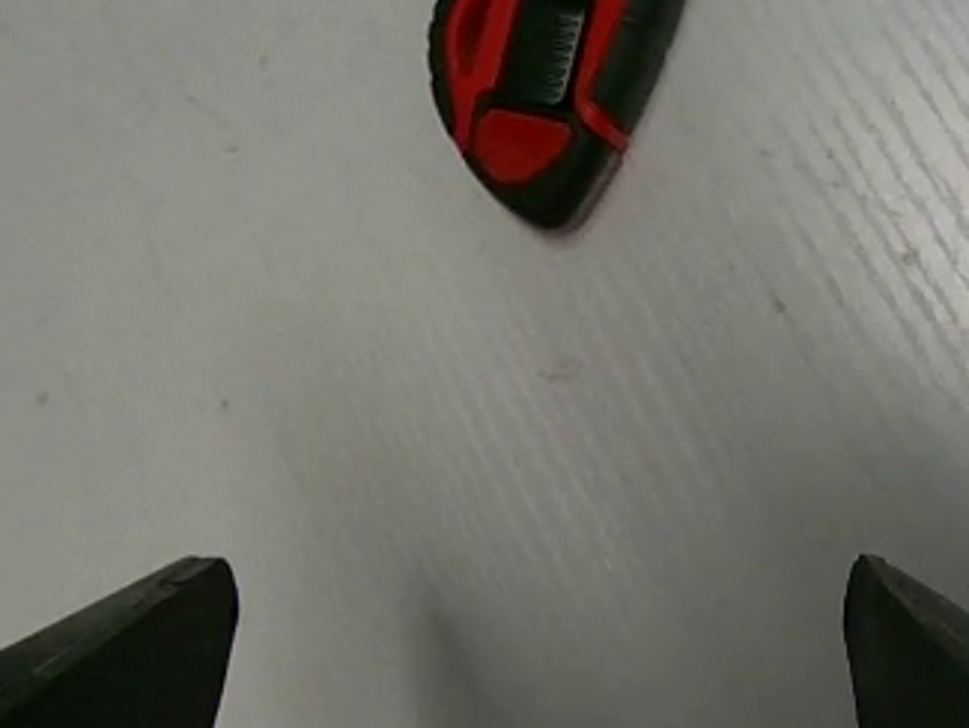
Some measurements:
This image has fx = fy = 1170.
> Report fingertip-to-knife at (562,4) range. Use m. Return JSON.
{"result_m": 0.102}
